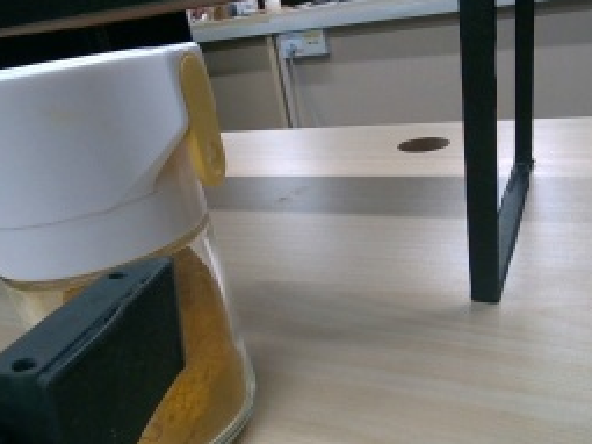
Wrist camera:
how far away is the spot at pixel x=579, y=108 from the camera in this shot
Somewhere near 151.7 centimeters.
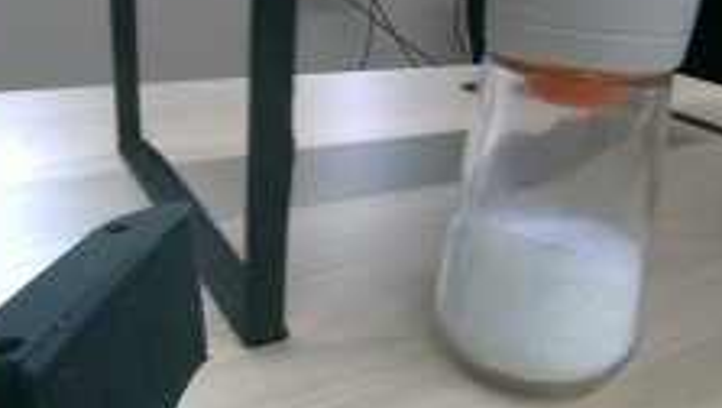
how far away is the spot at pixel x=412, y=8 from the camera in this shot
Somewhere near 202.6 centimeters.
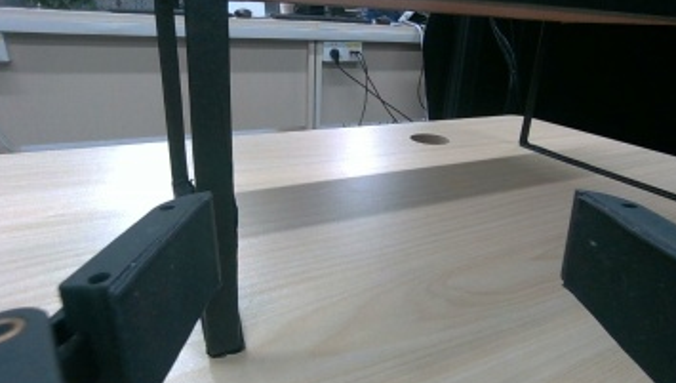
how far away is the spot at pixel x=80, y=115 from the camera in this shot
Somewhere near 131.9 centimeters.
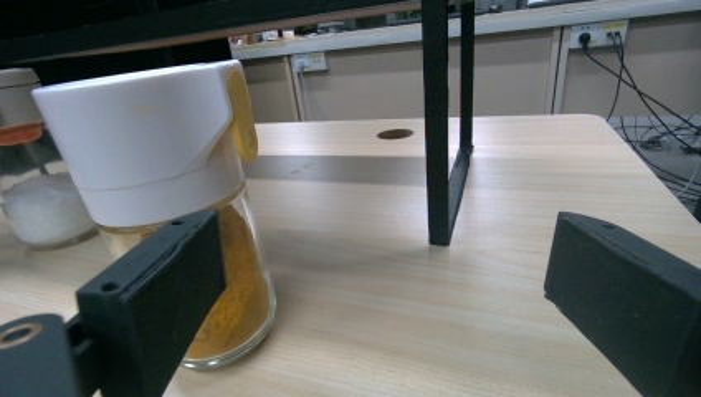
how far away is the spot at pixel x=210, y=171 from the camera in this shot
Somewhere near 14.9 centimeters.
